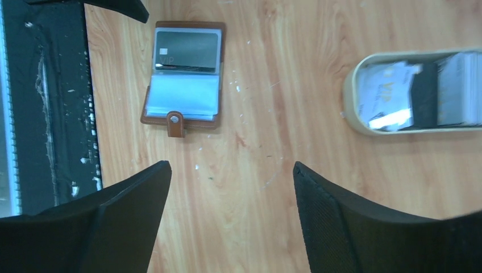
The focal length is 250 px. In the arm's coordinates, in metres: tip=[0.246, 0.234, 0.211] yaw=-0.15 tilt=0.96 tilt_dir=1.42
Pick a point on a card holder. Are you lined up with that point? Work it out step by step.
Card holder: pixel (173, 65)
Spot straight below the gripper: (234, 162)
Error right in the picture ≈ -0.087 m
Error up in the picture ≈ 0.135 m
Picture right, in the arm's axes = (cos(yaw), sin(yaw)) = (cos(-0.15), sin(-0.15)) = (0.989, -0.149)
Picture up, in the arm's axes = (-sin(yaw), cos(yaw)) = (0.149, 0.989)
Move = error right · picture right + error up · picture up = -0.087 · (0.989, -0.149) + 0.135 · (0.149, 0.989) = (-0.066, 0.146) m
New position = tip + move = (0.246, 0.234) + (-0.066, 0.146) = (0.180, 0.380) m
Length of the move = √((-0.066)² + 0.146²) = 0.160 m
Lined up (within 0.02 m)? 0.160 ≥ 0.02, so no
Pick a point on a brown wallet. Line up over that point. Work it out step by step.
Brown wallet: pixel (178, 123)
Spot straight below the gripper: (234, 162)
Error right in the picture ≈ -0.071 m
Error up in the picture ≈ 0.049 m
Picture right, in the arm's axes = (cos(yaw), sin(yaw)) = (cos(-0.15), sin(-0.15)) = (0.989, -0.149)
Picture up, in the arm's axes = (-sin(yaw), cos(yaw)) = (0.149, 0.989)
Move = error right · picture right + error up · picture up = -0.071 · (0.989, -0.149) + 0.049 · (0.149, 0.989) = (-0.063, 0.059) m
New position = tip + move = (0.246, 0.234) + (-0.063, 0.059) = (0.183, 0.293) m
Length of the move = √((-0.063)² + 0.059²) = 0.086 m
Lined up before moving (within 0.02 m)? 0.086 ≥ 0.02, so no
